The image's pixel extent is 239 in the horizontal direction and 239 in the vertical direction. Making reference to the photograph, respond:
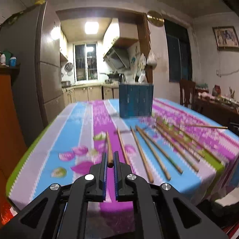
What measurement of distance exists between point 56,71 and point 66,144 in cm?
108.4

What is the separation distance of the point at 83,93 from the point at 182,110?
113.08 inches

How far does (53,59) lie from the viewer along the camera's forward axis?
2.945 feet

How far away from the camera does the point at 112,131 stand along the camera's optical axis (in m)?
0.36

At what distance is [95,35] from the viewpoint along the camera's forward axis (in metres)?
2.61

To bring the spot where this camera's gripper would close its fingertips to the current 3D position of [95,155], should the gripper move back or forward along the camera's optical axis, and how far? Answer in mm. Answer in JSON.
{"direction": "forward", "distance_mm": 116}

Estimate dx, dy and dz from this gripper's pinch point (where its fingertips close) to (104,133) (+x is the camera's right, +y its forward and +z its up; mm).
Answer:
(-35, 216, -1)

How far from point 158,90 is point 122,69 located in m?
1.32

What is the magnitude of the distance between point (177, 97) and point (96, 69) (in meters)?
2.69

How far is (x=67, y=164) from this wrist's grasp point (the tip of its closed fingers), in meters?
0.14

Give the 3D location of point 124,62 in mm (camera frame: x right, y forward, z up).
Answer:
(133, 2298, 1271)

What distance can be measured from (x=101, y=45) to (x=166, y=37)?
2.40 meters

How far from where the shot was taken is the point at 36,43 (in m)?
0.56

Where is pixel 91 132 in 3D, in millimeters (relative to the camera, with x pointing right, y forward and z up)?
(-89, 351, -41)

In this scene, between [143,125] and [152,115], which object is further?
[152,115]

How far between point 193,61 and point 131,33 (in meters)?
1.46

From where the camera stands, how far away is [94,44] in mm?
3098

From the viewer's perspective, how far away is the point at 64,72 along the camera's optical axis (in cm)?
300.5

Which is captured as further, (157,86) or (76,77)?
(76,77)

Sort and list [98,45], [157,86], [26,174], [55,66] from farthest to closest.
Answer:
[98,45]
[157,86]
[55,66]
[26,174]

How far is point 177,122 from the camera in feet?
1.40

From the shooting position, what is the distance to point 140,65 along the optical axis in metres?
1.70

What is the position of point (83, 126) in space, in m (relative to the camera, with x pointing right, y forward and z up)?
(-0.128, 0.393, -0.025)

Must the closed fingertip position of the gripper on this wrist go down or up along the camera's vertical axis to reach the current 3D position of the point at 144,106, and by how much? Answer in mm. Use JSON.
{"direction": "up", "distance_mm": 94}

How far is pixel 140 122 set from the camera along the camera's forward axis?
0.42 meters

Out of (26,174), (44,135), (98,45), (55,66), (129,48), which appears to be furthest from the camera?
(98,45)

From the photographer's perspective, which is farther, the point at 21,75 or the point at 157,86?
the point at 157,86
